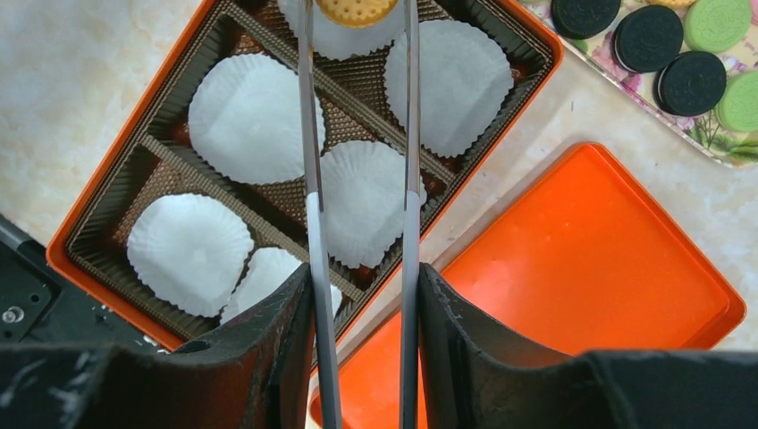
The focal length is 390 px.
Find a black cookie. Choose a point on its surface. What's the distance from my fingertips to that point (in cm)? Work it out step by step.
Where the fingertips would meet: pixel (369, 270), depth ≈ 14.9 cm
Black cookie: pixel (593, 20), depth ≈ 27.1 cm
Forward = object depth − fingertip depth = 27.1 − 14.9 = 12.2 cm
Right of the fingertips ≈ 15.5 cm
Down from the fingertips ≈ -16.0 cm
Distance = √(forward² + right² + down²) = √(12.2² + 15.5² + (-16.0)²) = 25.4 cm
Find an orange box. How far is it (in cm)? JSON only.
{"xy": [585, 270], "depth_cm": 31.5}
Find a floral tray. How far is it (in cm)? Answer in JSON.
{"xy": [730, 147], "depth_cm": 29.8}
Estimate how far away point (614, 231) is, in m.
0.310
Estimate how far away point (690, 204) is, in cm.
30.8
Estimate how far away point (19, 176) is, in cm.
30.2
